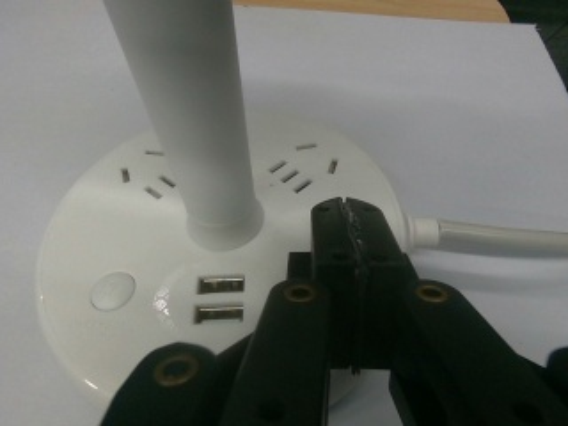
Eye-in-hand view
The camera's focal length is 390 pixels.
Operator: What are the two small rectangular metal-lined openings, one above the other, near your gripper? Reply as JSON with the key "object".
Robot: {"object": "USB ports"}
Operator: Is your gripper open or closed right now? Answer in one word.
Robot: Closed
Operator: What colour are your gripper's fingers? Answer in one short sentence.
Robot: My gripper's fingers are black.
Operator: Nearer to camera: the stem located at x=187, y=114, or the round button located at x=112, y=290?
Robot: The stem
